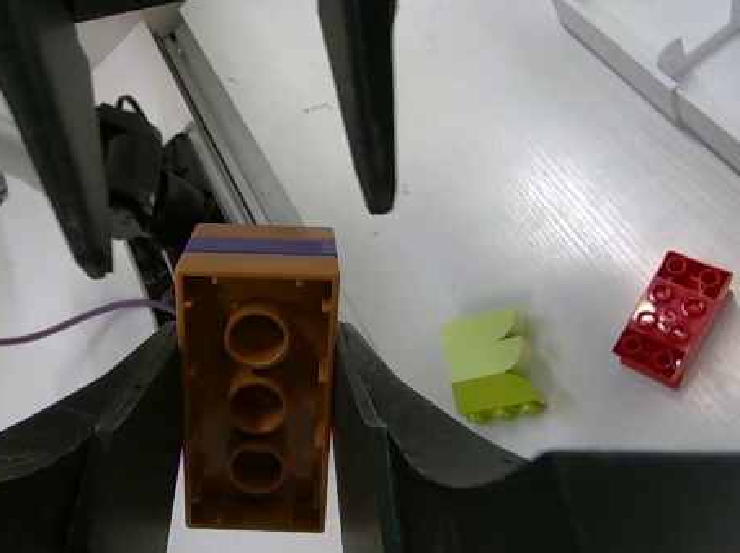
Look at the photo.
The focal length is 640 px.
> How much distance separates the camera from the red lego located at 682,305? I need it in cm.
32.5 cm
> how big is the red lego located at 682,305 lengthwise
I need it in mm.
65 mm
